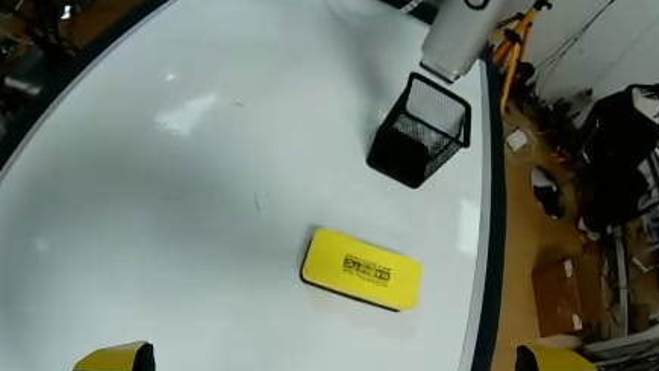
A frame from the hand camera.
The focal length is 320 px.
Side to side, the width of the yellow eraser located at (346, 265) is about five centimetres.
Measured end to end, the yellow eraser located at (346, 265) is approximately eleven centimetres.
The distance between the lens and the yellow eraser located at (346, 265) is twenty-eight centimetres.
